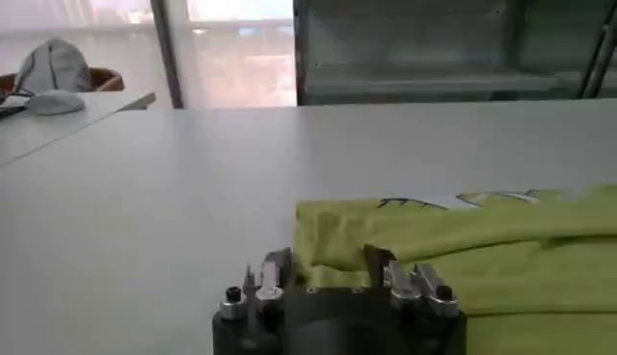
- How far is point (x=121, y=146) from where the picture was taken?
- 415 millimeters from the camera.
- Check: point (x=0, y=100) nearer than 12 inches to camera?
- no
